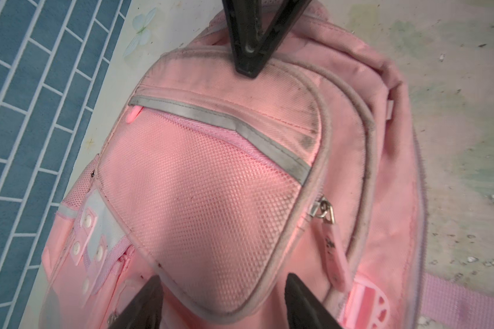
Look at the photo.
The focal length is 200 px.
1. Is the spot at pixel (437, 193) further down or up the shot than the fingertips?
Up.
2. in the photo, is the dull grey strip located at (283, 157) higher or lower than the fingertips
Higher.
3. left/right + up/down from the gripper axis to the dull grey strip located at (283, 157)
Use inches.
1.4 in right and 1.7 in up.
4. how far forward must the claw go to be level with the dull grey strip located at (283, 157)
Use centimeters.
3.6 cm.
